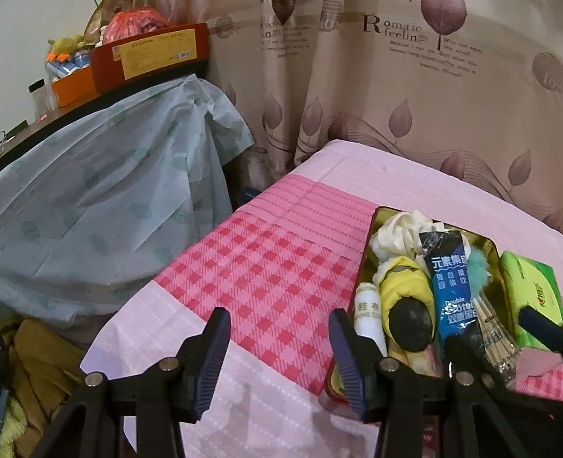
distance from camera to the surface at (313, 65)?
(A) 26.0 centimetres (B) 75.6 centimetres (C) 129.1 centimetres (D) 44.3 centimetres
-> D
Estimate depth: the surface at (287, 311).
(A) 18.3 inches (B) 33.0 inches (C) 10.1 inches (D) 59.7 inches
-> C
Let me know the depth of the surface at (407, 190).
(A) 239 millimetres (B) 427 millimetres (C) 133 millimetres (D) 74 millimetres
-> B
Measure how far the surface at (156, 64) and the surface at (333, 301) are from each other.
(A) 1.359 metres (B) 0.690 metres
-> B
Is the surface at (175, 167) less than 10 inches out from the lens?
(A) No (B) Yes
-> A
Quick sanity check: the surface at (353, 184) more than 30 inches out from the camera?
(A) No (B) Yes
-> A
